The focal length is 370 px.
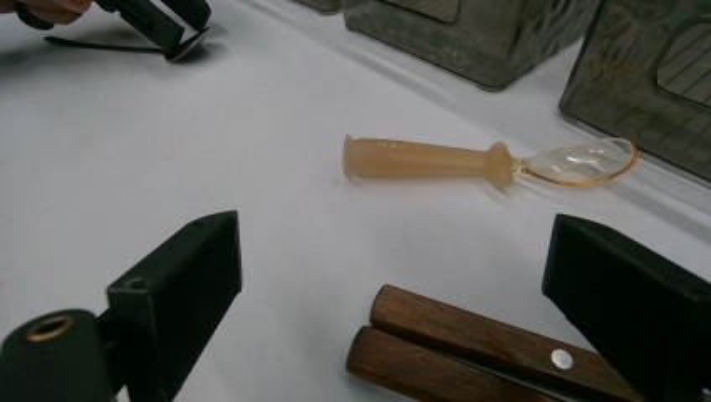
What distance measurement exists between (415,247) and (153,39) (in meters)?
0.25

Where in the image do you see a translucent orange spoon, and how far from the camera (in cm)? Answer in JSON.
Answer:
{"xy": [488, 159], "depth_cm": 17.0}

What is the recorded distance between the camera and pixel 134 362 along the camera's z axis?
60 millimetres

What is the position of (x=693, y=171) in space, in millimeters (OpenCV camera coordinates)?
(150, -13, 161)

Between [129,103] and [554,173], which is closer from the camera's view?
[554,173]

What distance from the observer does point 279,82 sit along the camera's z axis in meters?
0.25

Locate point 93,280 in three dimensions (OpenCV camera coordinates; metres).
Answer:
(-0.115, 0.035, 0.159)

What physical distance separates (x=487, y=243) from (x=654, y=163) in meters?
0.10

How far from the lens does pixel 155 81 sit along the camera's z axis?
0.27m

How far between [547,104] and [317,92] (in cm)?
13.9

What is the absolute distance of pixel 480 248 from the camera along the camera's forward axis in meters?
0.15

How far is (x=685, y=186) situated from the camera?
0.525 ft

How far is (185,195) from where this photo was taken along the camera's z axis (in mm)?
188

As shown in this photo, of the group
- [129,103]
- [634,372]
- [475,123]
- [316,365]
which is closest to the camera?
[634,372]

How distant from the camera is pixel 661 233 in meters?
0.15

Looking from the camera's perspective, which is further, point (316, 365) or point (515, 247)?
point (515, 247)

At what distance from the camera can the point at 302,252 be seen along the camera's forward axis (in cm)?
15.8

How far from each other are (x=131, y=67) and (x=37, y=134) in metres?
0.09
